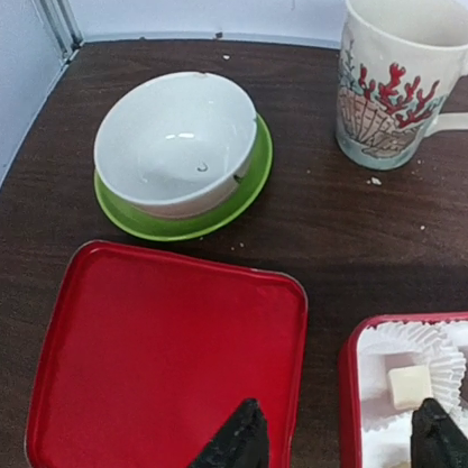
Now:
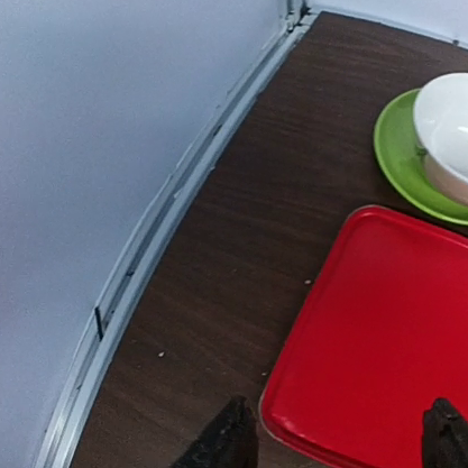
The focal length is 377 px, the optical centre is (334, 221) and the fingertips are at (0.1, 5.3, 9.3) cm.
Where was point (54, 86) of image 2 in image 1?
out of view
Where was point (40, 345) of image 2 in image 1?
out of view
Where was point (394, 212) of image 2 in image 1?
[113, 244]
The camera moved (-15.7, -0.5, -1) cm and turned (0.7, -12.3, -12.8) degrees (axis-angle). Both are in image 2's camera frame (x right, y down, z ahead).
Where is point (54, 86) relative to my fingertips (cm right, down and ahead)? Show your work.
Match in image 1: out of view, so can't triangulate
Depth ≈ 18.4 cm
Right of the camera ≈ -17.8 cm
Down from the camera ≈ -8.5 cm
From the fingertips = (right, down, depth) − fingertips = (-17.8, -8.5, 18.4) − (0.1, 5.3, 9.3) = (-17.9, -13.8, 9.1) cm
If I closed now, would that point be between the fingertips? no
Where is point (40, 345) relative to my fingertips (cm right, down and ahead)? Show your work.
Match in image 1: out of view, so can't triangulate
Depth ≈ 22.3 cm
Right of the camera ≈ -23.0 cm
Down from the camera ≈ 9.7 cm
From the fingertips = (right, down, depth) − fingertips = (-23.0, 9.7, 22.3) − (0.1, 5.3, 9.3) = (-23.1, 4.4, 13.0) cm
If I closed now, would that point be between the fingertips? no
